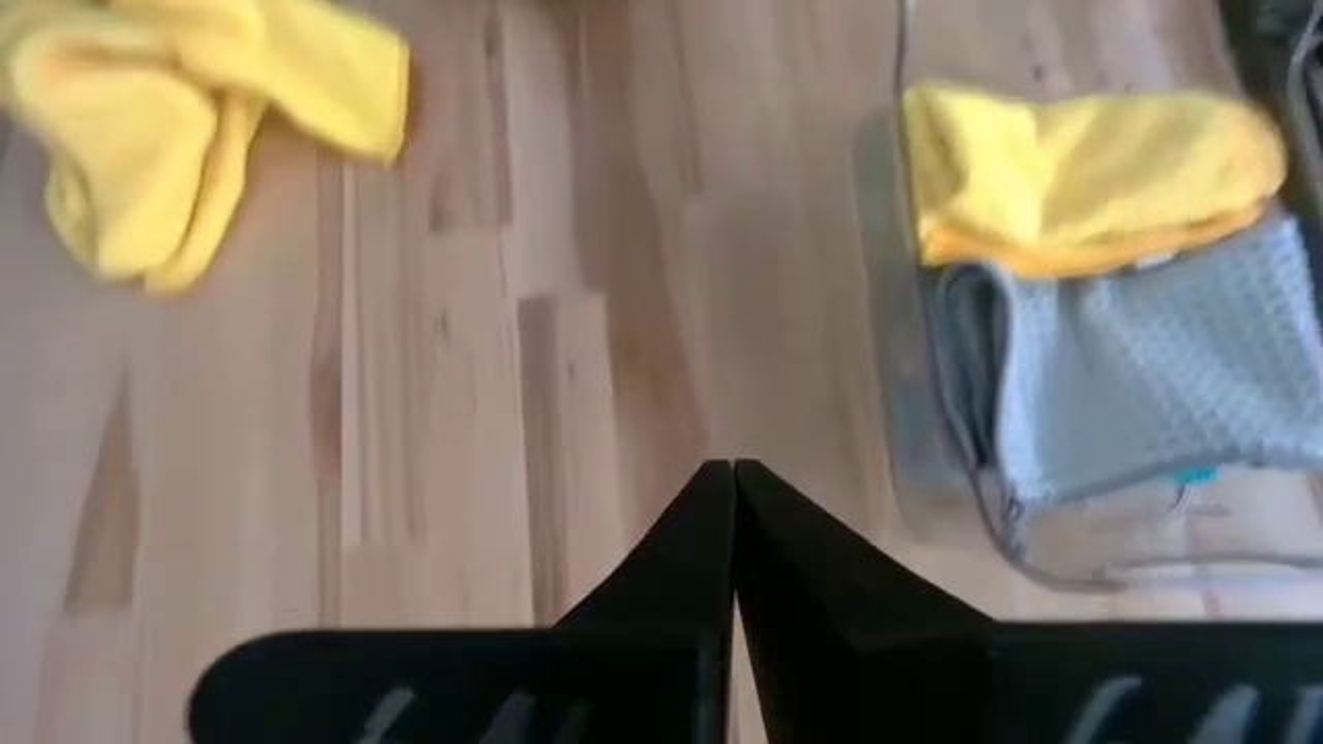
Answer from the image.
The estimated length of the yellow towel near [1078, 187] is 0.148 m.
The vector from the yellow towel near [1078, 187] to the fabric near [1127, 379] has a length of 0.083 m.
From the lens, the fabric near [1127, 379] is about 0.274 m away.
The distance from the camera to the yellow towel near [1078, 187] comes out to 0.280 m.
